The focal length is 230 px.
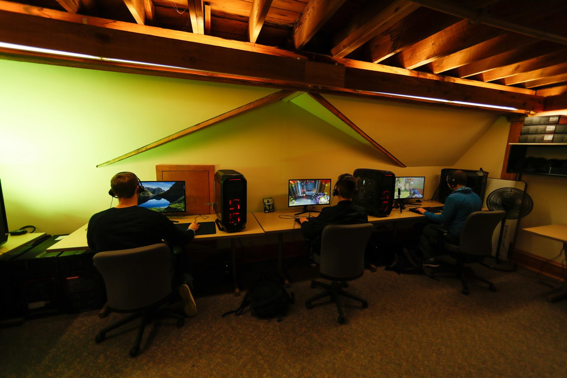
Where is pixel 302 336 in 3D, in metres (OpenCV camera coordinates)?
(0.16, 1.23, 1.93)

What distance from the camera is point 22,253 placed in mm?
2018

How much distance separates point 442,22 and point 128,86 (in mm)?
2721

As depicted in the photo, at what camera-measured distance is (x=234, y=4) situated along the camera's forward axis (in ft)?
5.33

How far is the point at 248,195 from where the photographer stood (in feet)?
9.93

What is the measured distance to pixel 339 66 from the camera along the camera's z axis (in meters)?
2.09

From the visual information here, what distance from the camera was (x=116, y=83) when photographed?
2.28 m

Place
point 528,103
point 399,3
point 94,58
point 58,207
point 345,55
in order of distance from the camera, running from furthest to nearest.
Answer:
1. point 528,103
2. point 58,207
3. point 345,55
4. point 94,58
5. point 399,3

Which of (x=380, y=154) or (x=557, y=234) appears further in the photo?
(x=380, y=154)

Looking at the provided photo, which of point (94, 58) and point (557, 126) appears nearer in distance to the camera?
point (94, 58)

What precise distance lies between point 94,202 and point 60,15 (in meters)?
1.71

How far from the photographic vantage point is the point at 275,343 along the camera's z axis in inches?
73.2

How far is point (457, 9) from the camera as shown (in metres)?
1.29

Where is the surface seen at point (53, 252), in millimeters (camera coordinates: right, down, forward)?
(-2005, 555, 2018)

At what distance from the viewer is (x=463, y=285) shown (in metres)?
2.57

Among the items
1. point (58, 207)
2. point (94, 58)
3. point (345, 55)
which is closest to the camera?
point (94, 58)

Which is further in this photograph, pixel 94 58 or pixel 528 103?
pixel 528 103

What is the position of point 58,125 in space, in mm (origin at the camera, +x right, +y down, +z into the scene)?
(-2205, -620, 2266)

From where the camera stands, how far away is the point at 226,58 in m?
1.81

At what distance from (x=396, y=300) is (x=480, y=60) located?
2432 mm

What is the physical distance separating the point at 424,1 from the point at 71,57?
97.0 inches

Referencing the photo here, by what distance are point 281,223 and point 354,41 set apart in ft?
5.97

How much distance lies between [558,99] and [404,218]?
254 cm
